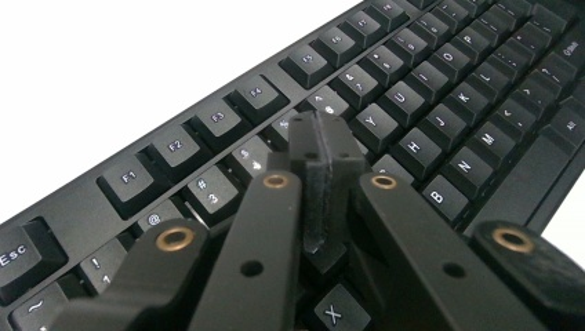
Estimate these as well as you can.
- nearest pick (the surface at (455, 18), the surface at (73, 175)): the surface at (73, 175)
- the surface at (18, 298) distance from lens: 0.086 m
- sensor-to-surface at (302, 130) distance: 0.097 m
- the surface at (338, 258) camera range: 0.093 m
- depth of the surface at (238, 228): 0.063 m
- depth at the surface at (75, 195): 0.100 m
